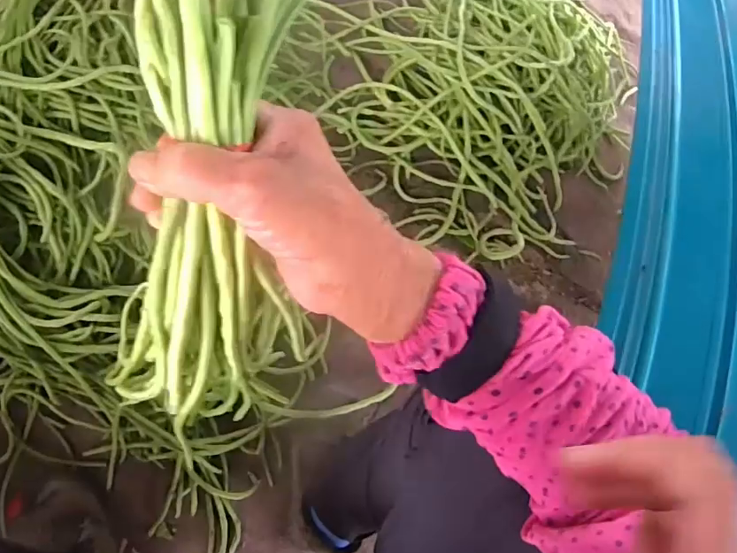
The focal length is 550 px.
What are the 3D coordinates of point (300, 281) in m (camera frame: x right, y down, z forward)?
(-0.029, 0.002, 0.231)

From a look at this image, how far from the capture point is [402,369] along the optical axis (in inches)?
9.50

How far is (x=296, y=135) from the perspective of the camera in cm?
23.4

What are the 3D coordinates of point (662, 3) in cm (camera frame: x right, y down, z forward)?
(51.1, -43.8, 73.4)

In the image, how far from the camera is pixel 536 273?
907 millimetres

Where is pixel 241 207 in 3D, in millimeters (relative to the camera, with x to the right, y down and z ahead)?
(-50, -27, 208)

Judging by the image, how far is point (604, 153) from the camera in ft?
3.324

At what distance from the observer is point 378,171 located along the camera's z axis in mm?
882

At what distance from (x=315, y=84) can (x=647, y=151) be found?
539 millimetres

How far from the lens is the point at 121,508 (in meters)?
0.594

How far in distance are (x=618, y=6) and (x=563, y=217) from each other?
74.2 cm

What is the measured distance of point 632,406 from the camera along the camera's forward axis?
9.98 inches

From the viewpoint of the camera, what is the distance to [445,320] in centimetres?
22.7

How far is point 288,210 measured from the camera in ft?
0.690
